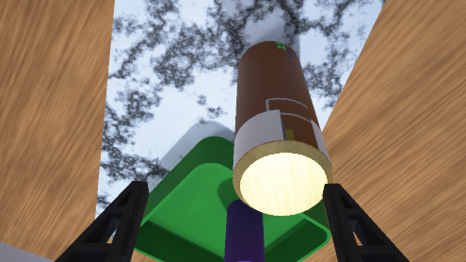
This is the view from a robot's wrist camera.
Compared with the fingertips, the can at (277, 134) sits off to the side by 2 cm right.
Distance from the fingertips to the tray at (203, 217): 26 cm.
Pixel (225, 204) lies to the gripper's left.
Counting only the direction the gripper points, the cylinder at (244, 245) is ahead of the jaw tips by 9 cm.
